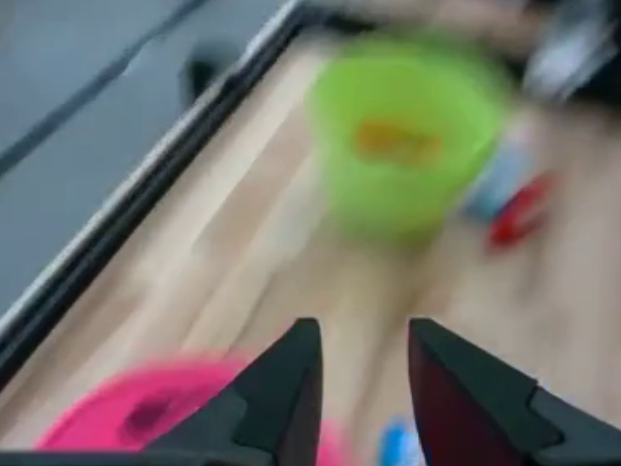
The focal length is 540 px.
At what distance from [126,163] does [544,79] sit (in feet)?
4.654

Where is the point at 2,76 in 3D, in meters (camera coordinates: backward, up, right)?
(-2.017, 0.586, -1.155)

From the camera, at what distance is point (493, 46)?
2.131 ft

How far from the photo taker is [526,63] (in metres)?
0.625

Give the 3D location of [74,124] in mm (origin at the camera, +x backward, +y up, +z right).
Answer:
(-1850, 373, -810)

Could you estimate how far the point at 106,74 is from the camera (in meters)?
2.039

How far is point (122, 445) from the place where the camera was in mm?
282

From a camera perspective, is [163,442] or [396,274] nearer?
[163,442]

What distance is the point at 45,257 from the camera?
1481mm

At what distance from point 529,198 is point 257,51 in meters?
0.341

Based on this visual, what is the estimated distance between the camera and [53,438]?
0.241 m

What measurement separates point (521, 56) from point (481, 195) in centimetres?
24.7

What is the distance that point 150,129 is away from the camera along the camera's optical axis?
1834mm

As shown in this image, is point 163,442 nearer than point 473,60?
Yes

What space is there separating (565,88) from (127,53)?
1.925 metres

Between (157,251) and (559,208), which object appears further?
(559,208)

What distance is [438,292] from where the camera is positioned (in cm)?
43.2

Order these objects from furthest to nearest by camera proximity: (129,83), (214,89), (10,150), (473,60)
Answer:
(129,83) → (10,150) → (473,60) → (214,89)

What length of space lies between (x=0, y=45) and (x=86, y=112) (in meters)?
0.616

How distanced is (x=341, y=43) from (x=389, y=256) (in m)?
0.324

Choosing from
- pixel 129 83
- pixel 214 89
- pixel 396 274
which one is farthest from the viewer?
pixel 129 83

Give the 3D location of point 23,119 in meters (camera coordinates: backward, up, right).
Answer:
(-1.866, 0.394, -0.995)

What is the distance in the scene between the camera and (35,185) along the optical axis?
1661 mm
